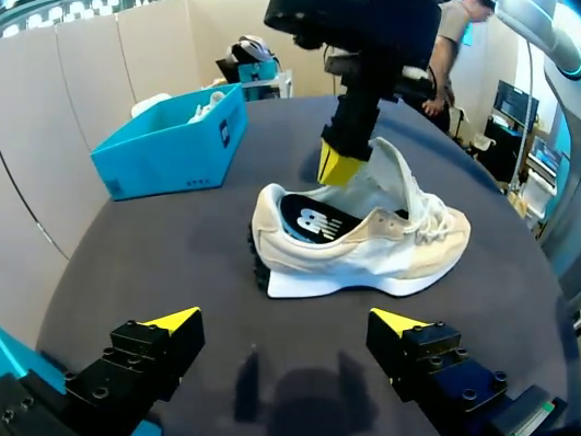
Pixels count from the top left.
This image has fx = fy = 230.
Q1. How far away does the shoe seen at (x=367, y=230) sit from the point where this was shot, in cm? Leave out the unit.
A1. 19.7

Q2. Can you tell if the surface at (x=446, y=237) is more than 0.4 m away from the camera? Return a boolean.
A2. false

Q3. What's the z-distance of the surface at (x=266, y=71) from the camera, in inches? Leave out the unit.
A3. 63.6

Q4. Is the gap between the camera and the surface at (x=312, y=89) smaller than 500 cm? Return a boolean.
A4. true

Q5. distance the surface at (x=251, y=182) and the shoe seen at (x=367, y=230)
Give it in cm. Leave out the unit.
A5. 29.2

